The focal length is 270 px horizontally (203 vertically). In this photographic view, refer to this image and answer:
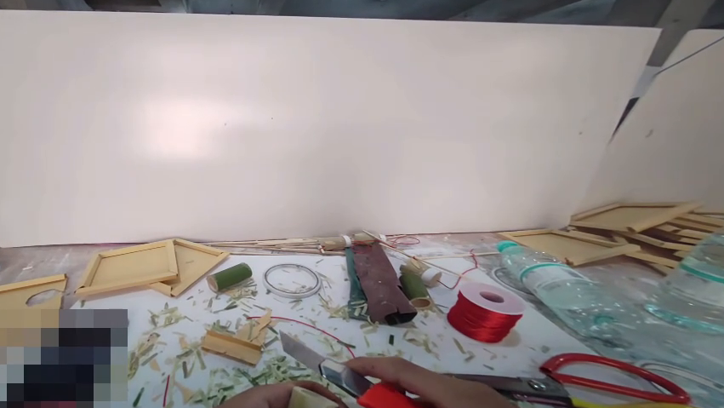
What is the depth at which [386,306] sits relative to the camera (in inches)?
14.29

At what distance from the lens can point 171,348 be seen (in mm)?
242

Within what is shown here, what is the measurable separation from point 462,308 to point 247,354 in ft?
0.83

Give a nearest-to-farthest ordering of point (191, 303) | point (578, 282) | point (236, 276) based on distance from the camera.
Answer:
point (191, 303) → point (236, 276) → point (578, 282)

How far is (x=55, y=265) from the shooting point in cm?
31.0

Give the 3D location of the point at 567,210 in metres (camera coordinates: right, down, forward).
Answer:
(0.434, 0.019, 0.828)

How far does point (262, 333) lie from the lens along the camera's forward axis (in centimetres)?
29.3

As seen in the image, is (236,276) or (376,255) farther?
(376,255)

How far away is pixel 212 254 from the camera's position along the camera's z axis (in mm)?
415

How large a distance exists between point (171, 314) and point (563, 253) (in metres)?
0.68

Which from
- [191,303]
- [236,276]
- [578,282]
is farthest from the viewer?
[578,282]

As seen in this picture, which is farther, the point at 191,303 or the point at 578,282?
the point at 578,282

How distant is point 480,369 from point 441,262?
23.3 cm

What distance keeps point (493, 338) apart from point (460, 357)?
0.05m

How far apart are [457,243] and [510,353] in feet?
1.04

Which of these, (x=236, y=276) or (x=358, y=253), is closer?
(x=236, y=276)

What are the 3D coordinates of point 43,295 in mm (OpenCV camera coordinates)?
(-427, 173, 249)

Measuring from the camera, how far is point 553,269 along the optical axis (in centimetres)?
48.5

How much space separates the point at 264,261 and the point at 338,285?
12.9 cm

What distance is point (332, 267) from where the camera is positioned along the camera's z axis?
459mm

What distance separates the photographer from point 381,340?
0.34 meters

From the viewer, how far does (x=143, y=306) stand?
0.28 m

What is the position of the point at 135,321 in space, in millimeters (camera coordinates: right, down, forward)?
(-265, 192, 258)
